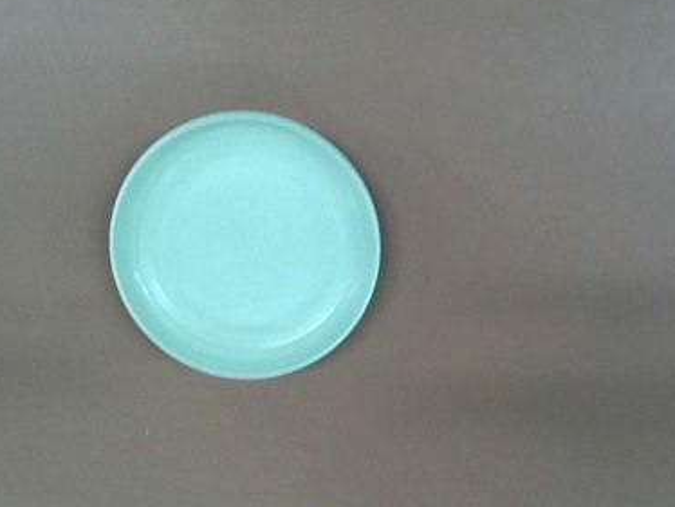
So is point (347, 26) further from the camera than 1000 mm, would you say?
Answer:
Nope
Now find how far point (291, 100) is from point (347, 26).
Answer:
66 mm
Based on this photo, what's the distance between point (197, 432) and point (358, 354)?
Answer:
149 mm
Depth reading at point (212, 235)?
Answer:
534 mm
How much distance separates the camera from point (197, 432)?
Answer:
572 mm
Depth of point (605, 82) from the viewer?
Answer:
517 mm
